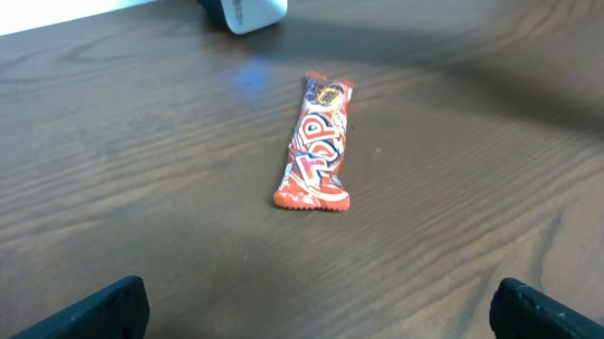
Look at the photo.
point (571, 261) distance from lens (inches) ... 10
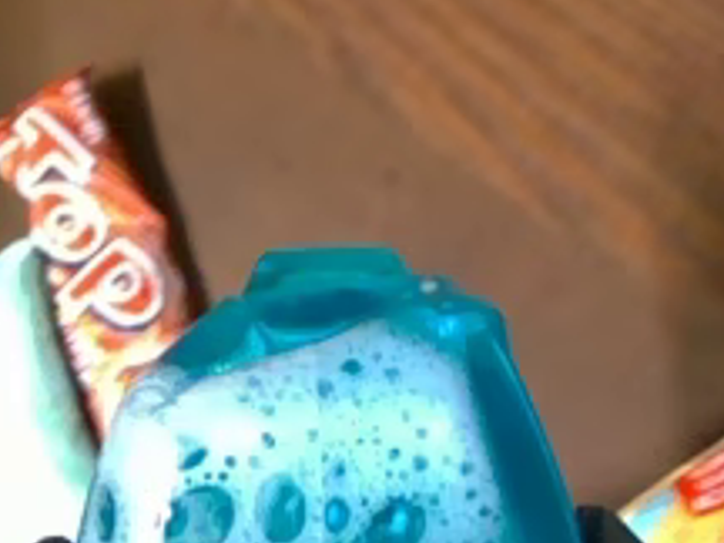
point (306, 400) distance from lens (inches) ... 3
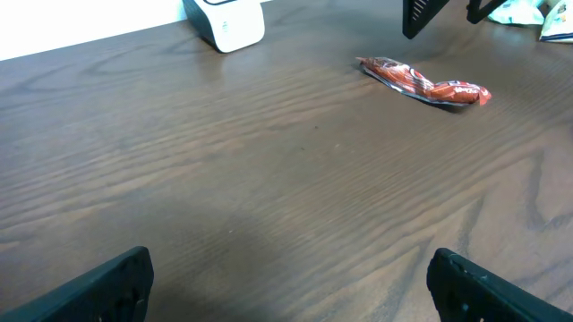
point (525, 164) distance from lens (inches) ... 12
